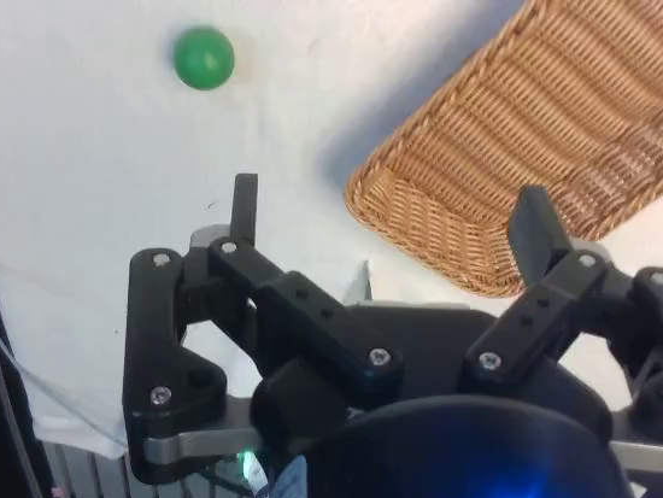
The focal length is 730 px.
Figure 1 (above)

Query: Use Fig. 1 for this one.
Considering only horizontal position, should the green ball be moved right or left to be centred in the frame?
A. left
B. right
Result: B
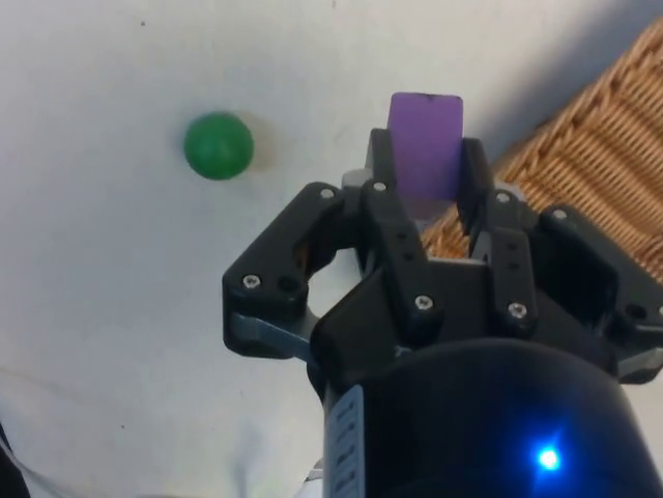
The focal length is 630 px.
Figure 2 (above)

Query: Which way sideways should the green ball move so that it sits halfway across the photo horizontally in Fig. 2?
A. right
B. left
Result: A
